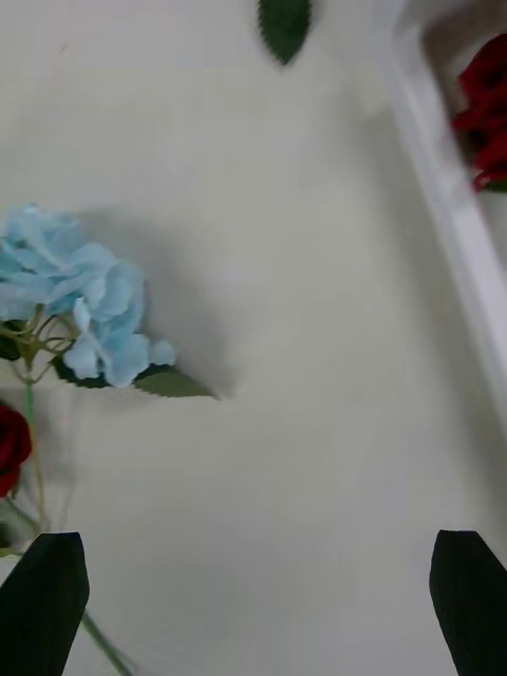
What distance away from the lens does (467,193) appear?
18.1 centimetres

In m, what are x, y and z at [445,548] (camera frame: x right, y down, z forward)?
(0.044, 0.047, 0.092)

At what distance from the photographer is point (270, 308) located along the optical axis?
0.26 m

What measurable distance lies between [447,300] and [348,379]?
0.236 feet

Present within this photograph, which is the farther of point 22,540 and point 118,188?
point 22,540

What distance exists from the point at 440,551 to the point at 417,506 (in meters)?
0.18

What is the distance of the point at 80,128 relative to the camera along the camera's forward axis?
26.3cm

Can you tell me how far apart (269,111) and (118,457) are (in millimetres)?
256

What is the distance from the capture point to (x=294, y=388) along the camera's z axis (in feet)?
0.86

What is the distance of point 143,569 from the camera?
12.91 inches

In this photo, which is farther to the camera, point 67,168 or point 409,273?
point 67,168

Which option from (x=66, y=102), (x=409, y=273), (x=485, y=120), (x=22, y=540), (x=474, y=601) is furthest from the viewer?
(x=22, y=540)

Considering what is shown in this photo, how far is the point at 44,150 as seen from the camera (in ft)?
0.90

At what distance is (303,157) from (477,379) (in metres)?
0.16

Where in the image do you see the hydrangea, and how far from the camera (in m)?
[83,296], 0.231 m

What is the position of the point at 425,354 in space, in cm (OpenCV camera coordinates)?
(10.2, 0.9, 23.9)

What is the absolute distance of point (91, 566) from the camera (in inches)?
13.47

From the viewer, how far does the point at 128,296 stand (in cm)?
23.5
